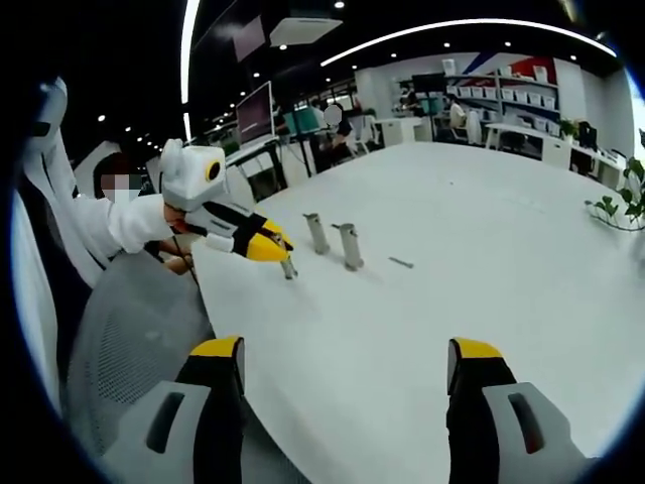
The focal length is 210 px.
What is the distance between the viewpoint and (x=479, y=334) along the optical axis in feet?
0.558

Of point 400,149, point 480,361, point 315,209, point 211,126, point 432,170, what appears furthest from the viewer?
point 211,126

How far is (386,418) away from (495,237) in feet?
0.998

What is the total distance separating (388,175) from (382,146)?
3.139 meters

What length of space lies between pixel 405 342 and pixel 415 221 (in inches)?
9.40

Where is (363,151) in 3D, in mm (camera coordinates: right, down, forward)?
(346, -1199, 2489)

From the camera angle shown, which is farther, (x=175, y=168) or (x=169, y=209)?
(x=169, y=209)

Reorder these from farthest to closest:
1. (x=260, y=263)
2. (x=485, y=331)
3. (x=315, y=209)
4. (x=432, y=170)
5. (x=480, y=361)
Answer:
(x=432, y=170) → (x=315, y=209) → (x=260, y=263) → (x=485, y=331) → (x=480, y=361)

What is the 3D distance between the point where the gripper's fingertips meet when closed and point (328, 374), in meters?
0.082

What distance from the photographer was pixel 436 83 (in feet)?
8.574

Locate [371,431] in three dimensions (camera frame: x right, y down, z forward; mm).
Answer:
(29, 149, 126)

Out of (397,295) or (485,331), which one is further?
(397,295)

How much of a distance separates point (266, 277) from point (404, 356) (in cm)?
23.7

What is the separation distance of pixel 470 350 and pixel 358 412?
0.118 meters

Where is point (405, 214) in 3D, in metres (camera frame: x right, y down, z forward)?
(0.135, -0.065, 0.398)

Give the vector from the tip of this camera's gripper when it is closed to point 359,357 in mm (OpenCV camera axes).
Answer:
(19, 45, 65)

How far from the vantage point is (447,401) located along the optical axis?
128 millimetres

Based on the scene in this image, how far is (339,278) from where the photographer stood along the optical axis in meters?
0.291

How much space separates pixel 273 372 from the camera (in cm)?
19.1

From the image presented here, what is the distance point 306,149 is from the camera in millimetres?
2112

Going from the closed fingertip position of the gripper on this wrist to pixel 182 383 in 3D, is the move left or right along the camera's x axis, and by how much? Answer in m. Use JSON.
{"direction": "left", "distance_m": 0.065}

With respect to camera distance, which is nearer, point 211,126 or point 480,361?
point 480,361

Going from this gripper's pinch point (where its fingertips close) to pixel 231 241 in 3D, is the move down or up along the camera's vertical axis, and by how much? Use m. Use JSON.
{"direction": "up", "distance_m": 0.068}

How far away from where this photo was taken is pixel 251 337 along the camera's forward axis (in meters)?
0.235

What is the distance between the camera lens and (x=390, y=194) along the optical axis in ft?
1.613

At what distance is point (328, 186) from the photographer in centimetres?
63.8

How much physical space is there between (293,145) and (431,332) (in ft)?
7.311
